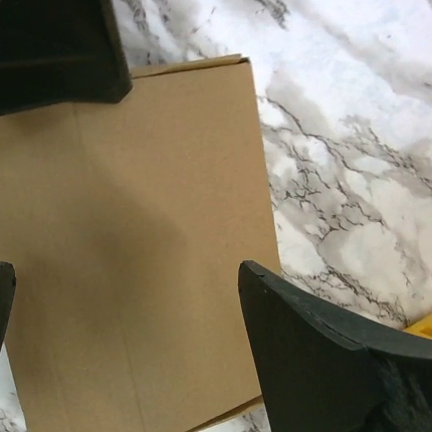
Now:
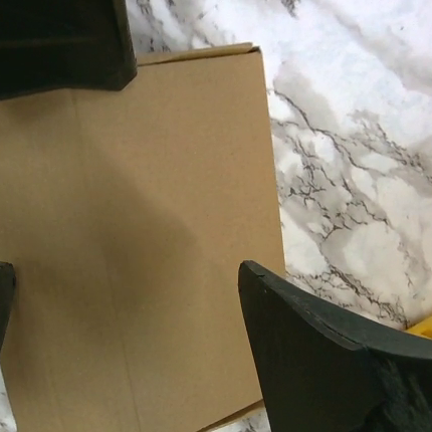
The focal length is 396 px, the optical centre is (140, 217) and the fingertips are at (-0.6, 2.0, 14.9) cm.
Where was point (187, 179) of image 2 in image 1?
[182, 183]
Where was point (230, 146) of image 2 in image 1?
[223, 151]
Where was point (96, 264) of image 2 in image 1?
[98, 264]
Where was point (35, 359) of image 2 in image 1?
[42, 354]
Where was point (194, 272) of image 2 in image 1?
[191, 271]
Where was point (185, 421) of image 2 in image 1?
[186, 415]
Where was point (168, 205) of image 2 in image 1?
[165, 207]
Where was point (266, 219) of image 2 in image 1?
[261, 220]
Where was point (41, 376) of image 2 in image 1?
[47, 370]
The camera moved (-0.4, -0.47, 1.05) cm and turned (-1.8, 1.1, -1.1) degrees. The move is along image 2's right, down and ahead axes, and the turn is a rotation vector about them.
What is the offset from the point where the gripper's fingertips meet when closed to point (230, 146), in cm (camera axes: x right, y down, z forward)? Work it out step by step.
Same point in image 1: (223, 151)
Lens distortion: small
Corrected for the turn = (223, 151) rotated by (1.8, -1.1, 1.1) degrees = (217, 140)
Parallax in x = 217 - 230 = -13 px
Pixels from centre = 217 - 140 = 77 px
Depth = (focal length * move right - pixels from centre * move ahead) / parallax = (396 * (-0.4) - 77 * 1.05) / (-13) = (-158.4 - 80.85) / (-13) = -239.25 / (-13) = 18.4 cm
Right of the camera = (x - centre x) * depth / focal length = (230 - 140) * 18.4 / 396 = 4.2 cm
Down from the camera = (y - centre y) * depth / focal length = (146 - 217) * 18.4 / 396 = -3.3 cm
Offset = (right, down, depth) - fingertips = (4.2, -3.3, 18.4) - (-0.6, 2.0, 14.9) = (4.8, -5.3, 3.5) cm
Would the fingertips close on that exact spot? no
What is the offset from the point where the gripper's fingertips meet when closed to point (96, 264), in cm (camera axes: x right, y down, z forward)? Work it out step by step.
Same point in image 1: (98, 264)
Lens distortion: small
Corrected for the turn = (98, 264) rotated by (1.8, -1.1, 1.1) degrees = (90, 251)
Parallax in y = 251 - 264 = -13 px
Pixels from centre = 251 - 217 = 34 px
Depth = (focal length * move down - pixels from centre * move ahead) / parallax = (396 * (-0.47) - 34 * 1.05) / (-13) = (-186.12 - 35.7) / (-13) = -221.82 / (-13) = 17.1 cm
Right of the camera = (x - centre x) * depth / focal length = (96 - 140) * 17.1 / 396 = -1.9 cm
Down from the camera = (y - centre y) * depth / focal length = (264 - 217) * 17.1 / 396 = 2.0 cm
Offset = (right, down, depth) - fingertips = (-1.9, 2.0, 17.1) - (-0.6, 2.0, 14.9) = (-1.3, 0.0, 2.2) cm
Would the fingertips close on that exact spot? maybe
